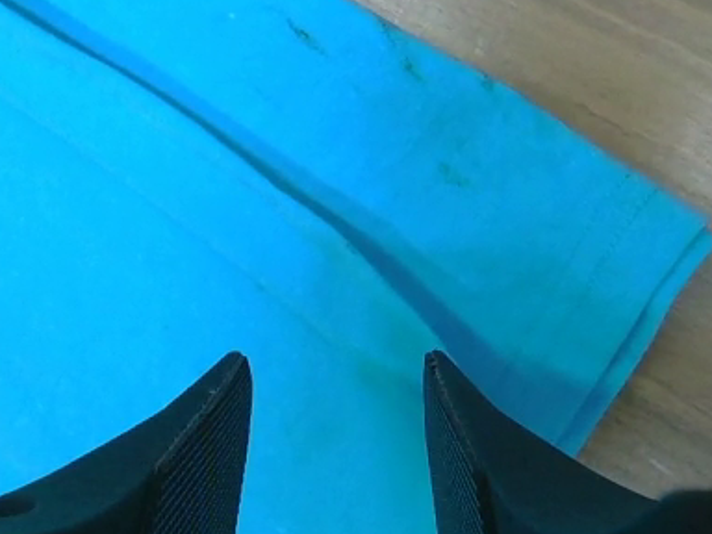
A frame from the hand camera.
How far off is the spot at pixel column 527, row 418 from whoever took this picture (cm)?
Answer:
About 18.0 centimetres.
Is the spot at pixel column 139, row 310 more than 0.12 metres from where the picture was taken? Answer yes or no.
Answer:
Yes
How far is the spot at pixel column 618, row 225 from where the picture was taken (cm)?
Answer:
Approximately 16.7 centimetres.
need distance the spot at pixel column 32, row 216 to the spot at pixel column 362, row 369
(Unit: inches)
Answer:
4.4 inches or so.
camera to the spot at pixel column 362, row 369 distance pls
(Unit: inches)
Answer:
Looks like 7.6 inches.
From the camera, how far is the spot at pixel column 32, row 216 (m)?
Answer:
0.220 metres, roughly.
